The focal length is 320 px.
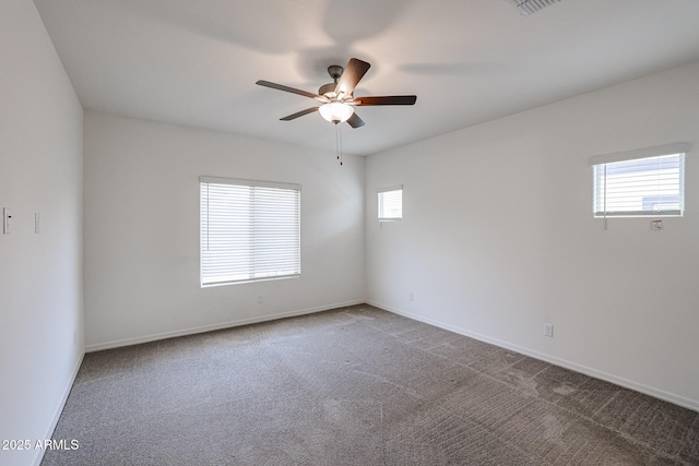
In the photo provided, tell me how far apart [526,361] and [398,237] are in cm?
246

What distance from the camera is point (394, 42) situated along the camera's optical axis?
7.36ft

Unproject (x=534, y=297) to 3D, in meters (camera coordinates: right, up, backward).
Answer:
(2.00, -0.70, -3.46)

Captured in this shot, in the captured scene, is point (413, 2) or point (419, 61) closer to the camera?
point (413, 2)

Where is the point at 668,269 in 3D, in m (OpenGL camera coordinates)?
(2.60, -0.29, -2.60)

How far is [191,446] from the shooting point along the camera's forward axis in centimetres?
205

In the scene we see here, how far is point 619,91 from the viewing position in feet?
9.34

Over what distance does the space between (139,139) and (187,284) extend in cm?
186

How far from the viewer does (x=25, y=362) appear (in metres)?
1.73

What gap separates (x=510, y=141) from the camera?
3.65 m

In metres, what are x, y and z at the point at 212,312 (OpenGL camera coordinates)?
(-1.85, -1.08, -4.31)

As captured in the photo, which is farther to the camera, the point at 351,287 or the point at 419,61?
the point at 351,287

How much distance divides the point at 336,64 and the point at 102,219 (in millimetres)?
3131

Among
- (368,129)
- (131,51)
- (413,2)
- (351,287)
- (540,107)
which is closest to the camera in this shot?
(413,2)

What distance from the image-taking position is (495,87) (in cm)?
295

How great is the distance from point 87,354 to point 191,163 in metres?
2.46

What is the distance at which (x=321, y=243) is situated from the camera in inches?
208

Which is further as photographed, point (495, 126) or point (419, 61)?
point (495, 126)

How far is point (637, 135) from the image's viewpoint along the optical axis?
9.05ft

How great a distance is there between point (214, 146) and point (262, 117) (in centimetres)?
98

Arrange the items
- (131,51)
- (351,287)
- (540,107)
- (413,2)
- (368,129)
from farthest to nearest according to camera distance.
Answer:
(351,287), (368,129), (540,107), (131,51), (413,2)

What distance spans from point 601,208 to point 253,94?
3457 millimetres

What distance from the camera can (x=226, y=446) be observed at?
2.05m
